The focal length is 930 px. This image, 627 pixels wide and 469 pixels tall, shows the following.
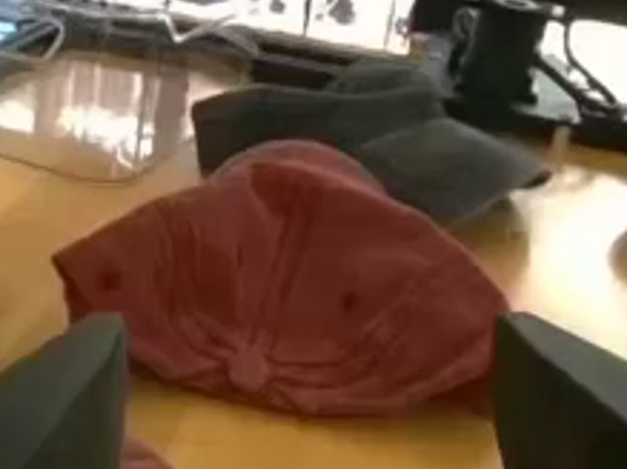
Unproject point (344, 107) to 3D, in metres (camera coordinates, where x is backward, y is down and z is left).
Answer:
(-0.574, -0.079, -0.018)

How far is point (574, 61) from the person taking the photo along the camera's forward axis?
0.777 metres

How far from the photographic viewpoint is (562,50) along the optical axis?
0.756 meters

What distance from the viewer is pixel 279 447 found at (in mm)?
362

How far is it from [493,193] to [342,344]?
0.187 metres

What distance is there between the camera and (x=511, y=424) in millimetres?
114

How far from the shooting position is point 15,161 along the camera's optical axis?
1.853ft

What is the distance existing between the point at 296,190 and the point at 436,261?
66mm

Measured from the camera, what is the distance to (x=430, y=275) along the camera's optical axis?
1.302 feet

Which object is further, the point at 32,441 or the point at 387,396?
the point at 387,396

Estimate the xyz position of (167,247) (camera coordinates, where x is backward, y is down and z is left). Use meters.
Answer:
(-0.376, 0.005, 0.060)

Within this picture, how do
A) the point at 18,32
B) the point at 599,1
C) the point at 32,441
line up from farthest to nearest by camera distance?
the point at 599,1 > the point at 18,32 > the point at 32,441

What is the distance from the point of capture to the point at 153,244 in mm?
375

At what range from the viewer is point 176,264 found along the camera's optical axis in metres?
0.376

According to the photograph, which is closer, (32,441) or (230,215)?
(32,441)

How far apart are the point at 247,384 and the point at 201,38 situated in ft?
1.008

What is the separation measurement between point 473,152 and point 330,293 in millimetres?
185

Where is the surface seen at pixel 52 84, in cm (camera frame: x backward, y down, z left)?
(-55.0, -9.2, 15.9)

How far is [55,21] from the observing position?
0.526m

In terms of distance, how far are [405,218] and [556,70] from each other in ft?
1.350

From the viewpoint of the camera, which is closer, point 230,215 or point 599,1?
point 230,215

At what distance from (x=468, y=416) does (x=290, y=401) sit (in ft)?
0.267

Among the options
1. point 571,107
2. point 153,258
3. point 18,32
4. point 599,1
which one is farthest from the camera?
point 599,1
